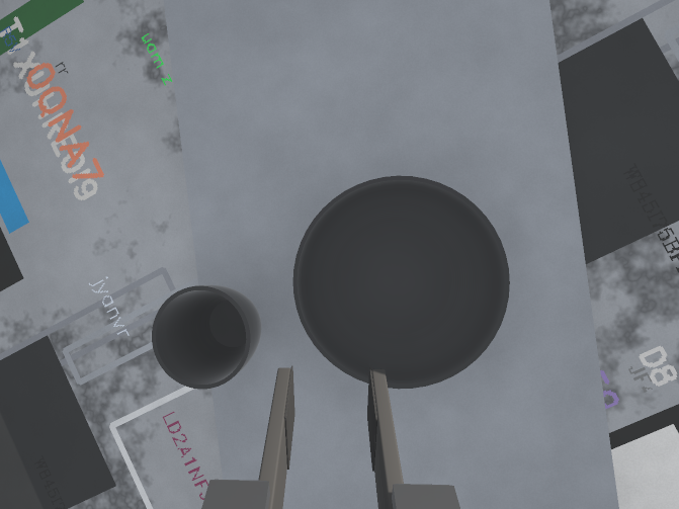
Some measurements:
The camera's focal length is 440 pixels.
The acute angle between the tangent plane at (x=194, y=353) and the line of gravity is 11°.
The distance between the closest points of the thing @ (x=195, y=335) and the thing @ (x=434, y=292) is 21 mm.
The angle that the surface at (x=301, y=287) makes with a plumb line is 18°.
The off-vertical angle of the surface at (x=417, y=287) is 90°.
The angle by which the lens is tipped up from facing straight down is 5°.
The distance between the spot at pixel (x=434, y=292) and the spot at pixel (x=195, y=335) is 133 mm.
